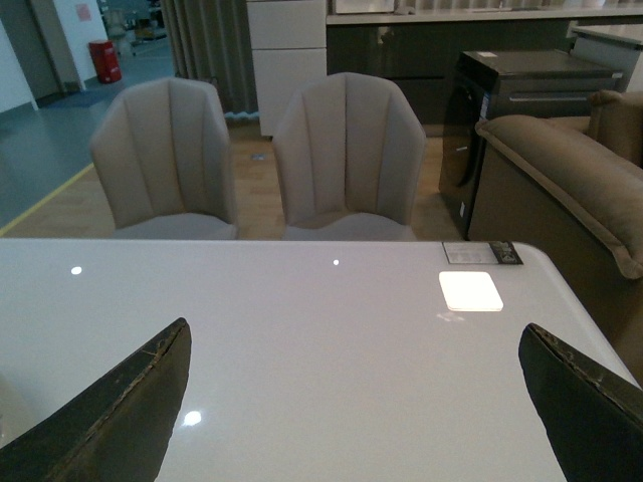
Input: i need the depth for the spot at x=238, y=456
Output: Estimated at 43.9 centimetres.
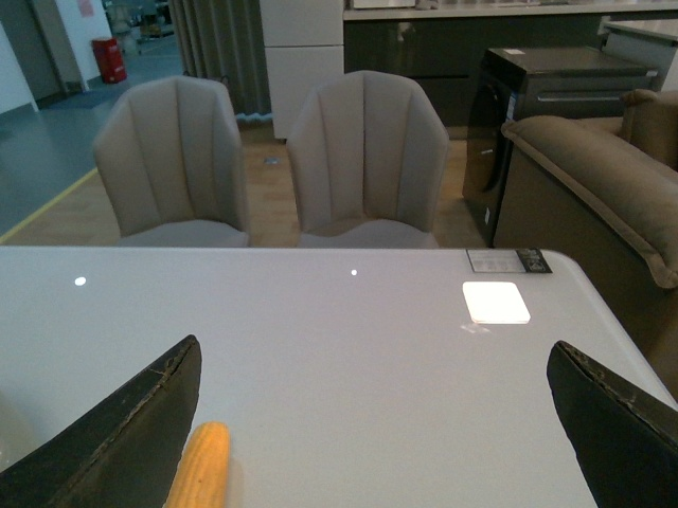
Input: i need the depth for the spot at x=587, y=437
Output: Estimated at 8.6 centimetres.
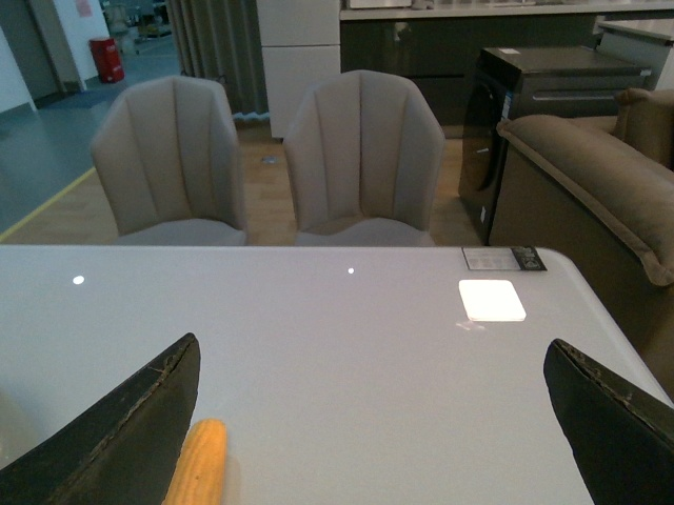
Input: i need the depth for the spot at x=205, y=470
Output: Estimated at 39.5 centimetres.
